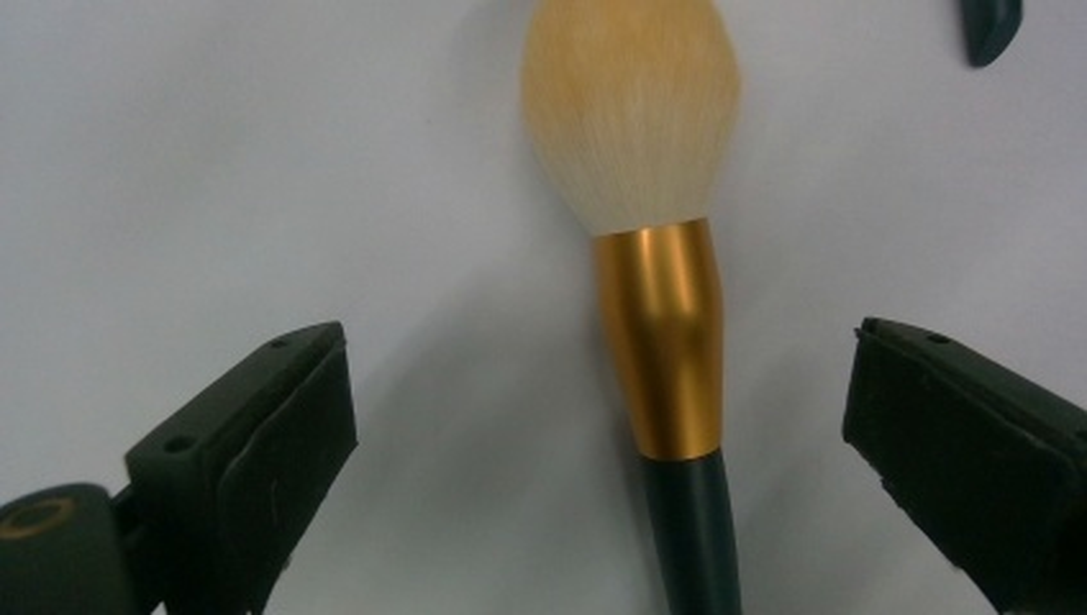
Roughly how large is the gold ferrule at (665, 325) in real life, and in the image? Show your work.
Physical span ≈ 4.5 cm
Edge pixels: (648, 228), (689, 458)
Span in the image = √((689 − 648)² + (458 − 228)²) = 234 px
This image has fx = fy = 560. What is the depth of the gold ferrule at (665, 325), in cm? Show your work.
Depth = focal length × physical span / span in the image = 560 × 4.5 / 234 = 10.8 cm
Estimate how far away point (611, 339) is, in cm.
10.6
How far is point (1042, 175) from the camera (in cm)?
12.8
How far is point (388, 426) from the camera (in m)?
0.127
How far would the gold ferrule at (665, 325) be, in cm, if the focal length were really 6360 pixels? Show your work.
Depth = focal length × physical span / span in the image = 6360 × 4.5 / 234 = 122.3 cm
